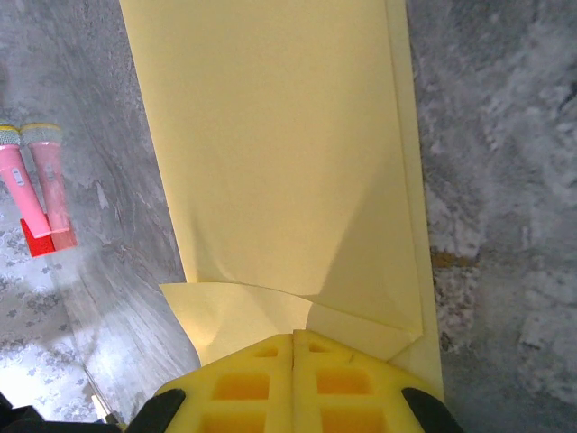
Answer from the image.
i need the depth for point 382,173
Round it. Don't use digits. six centimetres
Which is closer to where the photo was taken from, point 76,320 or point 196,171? point 196,171
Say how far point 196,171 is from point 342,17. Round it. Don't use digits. seven centimetres
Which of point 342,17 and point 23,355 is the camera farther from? point 23,355
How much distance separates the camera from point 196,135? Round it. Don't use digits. eleven centimetres
